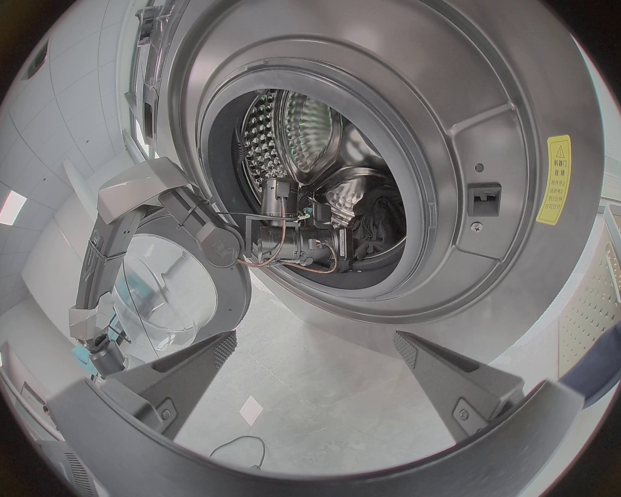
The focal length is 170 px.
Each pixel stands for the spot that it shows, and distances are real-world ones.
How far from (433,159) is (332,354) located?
565 millimetres

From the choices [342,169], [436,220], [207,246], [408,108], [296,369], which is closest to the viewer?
[408,108]

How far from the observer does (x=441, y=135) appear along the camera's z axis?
6.7cm

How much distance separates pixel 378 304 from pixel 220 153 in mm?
323

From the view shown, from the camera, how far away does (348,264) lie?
11.18 inches

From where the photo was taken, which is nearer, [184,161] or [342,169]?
[184,161]

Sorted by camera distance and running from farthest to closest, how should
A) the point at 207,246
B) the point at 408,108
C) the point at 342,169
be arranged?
the point at 342,169 → the point at 207,246 → the point at 408,108

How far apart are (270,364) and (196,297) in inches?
15.93

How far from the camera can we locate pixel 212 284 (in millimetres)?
350

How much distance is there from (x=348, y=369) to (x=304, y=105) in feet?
2.423

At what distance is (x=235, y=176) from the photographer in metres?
0.282

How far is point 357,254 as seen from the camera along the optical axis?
296 millimetres

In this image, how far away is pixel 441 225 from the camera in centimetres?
10.3

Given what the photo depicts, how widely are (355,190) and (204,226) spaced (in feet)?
1.270

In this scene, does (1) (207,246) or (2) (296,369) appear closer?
(1) (207,246)

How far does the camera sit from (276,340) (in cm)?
62.3

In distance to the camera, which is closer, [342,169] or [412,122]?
[412,122]

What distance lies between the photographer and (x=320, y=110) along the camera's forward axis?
0.333 meters

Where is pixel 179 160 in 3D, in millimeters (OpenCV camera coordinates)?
(-234, -156, 229)

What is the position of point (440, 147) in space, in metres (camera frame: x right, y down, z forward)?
(0.074, -0.058, 0.072)

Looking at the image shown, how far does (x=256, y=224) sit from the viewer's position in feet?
0.757

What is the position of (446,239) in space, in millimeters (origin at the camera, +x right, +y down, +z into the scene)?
(104, -7, 107)

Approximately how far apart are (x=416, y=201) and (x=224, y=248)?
0.213m
